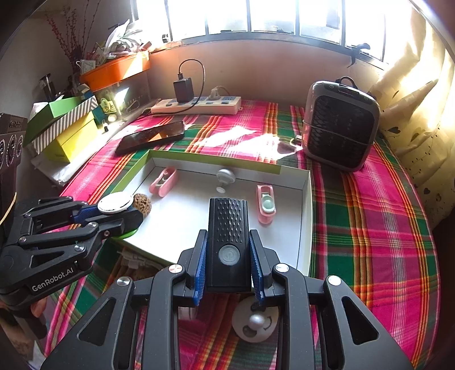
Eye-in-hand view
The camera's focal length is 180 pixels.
Under the convention that brightness falls off with distance from the lens in a depth image, which object shows up more dimly, the round button seen at 229,254 or the grey heater seen at 341,125?
The grey heater
Adding atmospheric haze in post, where far objects fade toward gray, which of the dark phone seen at 151,137 or the round button seen at 229,254 would keep more of its original color?
The round button
Is pulling the grey heater seen at 341,125 to the left in the photo a way to move it away from the round button seen at 229,254?
No
Leave the rightmost of the two items and take the other. Which one gets taken, the black charger seen at 183,90 or the silver ball seen at 254,322?
The black charger
Name the side of the grey heater seen at 341,125 where the black charger seen at 183,90 isn't, left or right.
Right
Would a stick that only spans the distance from the camera to the silver ball seen at 254,322 be long enough to touch the black charger seen at 183,90 from the camera?
No
